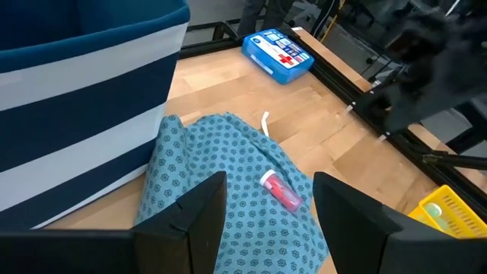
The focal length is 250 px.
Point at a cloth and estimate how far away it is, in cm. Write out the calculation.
Pixel: (272, 243)
Edge pixels: (154, 149), (325, 257)
Apparent size = √((325 − 154)² + (257 − 149)²) = 202 px
True size ≈ 26.5 cm
Depth = focal length × true size / apparent size = 250 × 26.5 / 202 = 32.8 cm
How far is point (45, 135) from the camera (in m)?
0.17
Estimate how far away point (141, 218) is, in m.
0.30
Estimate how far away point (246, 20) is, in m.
2.10
